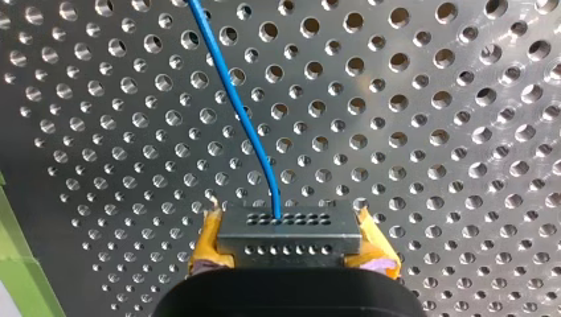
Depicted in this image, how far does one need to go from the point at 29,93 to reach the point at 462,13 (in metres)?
0.23

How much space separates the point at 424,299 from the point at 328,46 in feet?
0.57

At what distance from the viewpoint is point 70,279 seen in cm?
30.3

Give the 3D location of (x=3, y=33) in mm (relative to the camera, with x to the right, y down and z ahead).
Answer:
(-149, -73, 212)

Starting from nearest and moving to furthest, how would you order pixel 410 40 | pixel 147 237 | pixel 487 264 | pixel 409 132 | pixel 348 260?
pixel 348 260 → pixel 410 40 → pixel 409 132 → pixel 487 264 → pixel 147 237

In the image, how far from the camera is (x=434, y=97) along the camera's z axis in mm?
200

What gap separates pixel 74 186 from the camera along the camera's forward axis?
0.26m

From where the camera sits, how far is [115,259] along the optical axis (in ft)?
0.94

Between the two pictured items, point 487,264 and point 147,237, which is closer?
point 487,264

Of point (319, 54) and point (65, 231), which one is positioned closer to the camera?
point (319, 54)

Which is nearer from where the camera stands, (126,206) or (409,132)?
(409,132)

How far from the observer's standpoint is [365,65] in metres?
0.19

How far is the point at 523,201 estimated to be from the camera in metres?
0.21

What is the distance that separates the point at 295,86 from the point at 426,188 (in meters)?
0.09

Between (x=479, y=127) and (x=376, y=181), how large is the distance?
58 mm

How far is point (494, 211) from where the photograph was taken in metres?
0.22

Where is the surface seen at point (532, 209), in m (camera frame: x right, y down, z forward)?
(0.136, 0.022, 0.217)

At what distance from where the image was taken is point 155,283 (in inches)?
11.47

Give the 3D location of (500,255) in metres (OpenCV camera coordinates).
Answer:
(0.130, 0.051, 0.238)

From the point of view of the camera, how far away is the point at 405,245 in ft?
0.79

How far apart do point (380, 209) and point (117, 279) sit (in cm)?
20.0

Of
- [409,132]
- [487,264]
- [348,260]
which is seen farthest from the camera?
[487,264]

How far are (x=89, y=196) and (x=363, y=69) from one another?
0.623 feet
